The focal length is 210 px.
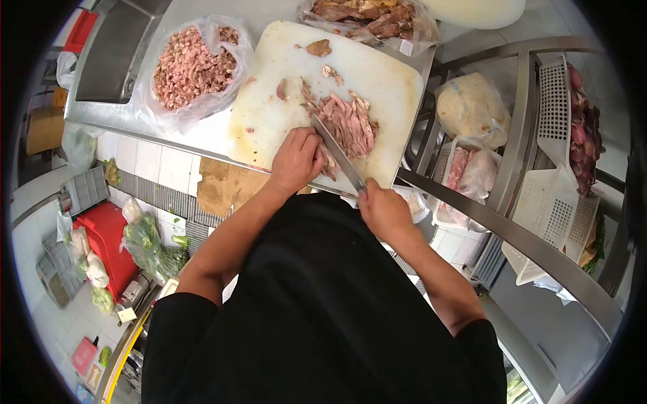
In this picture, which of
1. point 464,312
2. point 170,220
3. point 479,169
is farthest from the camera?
point 170,220

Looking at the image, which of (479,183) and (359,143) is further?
(479,183)

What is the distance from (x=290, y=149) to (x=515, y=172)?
469 millimetres

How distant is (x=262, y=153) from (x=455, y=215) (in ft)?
2.04

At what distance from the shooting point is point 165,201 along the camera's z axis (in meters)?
1.32

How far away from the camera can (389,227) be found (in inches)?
12.77

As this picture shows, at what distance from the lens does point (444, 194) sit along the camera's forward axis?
0.49 metres

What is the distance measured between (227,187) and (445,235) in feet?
6.20

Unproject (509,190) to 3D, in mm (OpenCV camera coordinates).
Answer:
(381, -26, 304)

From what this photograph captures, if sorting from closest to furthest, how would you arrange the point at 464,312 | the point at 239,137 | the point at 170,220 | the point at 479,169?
1. the point at 464,312
2. the point at 239,137
3. the point at 479,169
4. the point at 170,220

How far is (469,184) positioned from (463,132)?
0.544ft

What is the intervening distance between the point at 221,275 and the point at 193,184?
129.2 cm

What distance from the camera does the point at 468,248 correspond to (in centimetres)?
180.7

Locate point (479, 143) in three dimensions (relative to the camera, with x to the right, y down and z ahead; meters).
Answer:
(0.491, -0.189, 0.514)

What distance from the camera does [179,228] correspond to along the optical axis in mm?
1377

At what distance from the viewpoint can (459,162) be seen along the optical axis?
21.74 inches

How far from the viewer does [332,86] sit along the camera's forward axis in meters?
0.40

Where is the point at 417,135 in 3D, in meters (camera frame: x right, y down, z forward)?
(0.445, -0.327, 0.911)

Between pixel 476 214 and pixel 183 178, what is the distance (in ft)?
5.51

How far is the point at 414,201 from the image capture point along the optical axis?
4.516 feet

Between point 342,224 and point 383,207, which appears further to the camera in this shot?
point 342,224

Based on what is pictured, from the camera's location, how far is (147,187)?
49.15 inches
